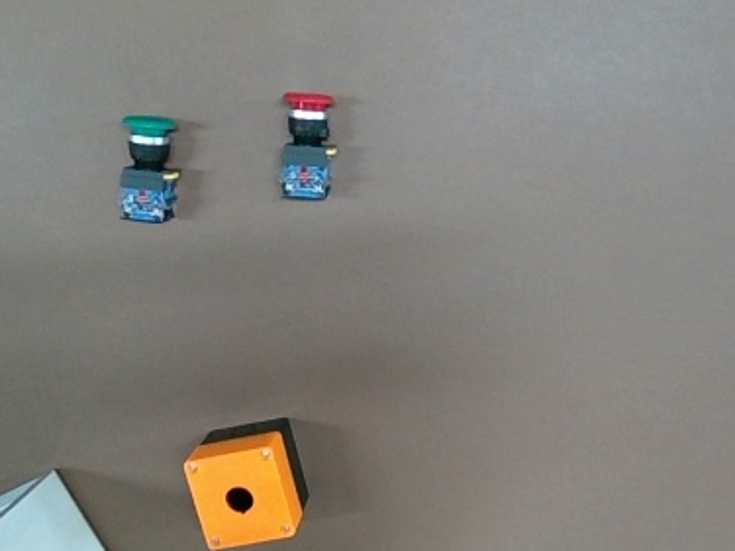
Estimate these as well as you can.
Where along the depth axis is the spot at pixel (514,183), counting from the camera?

59.1 centimeters

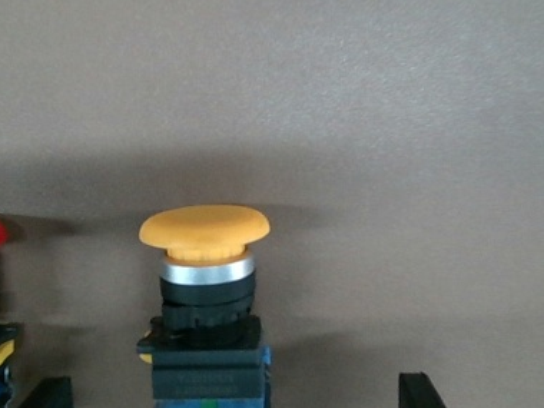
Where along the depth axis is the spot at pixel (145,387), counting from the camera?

19.4 centimeters

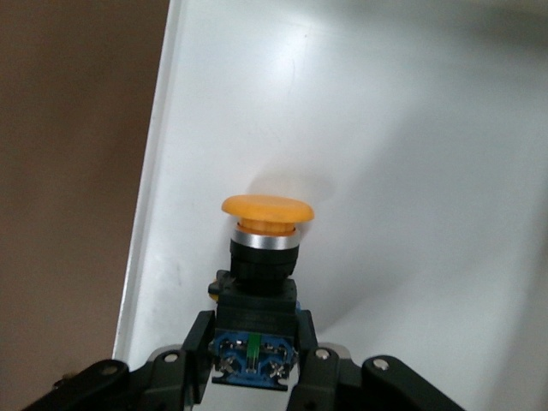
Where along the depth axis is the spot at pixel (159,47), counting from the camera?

36.2 centimeters

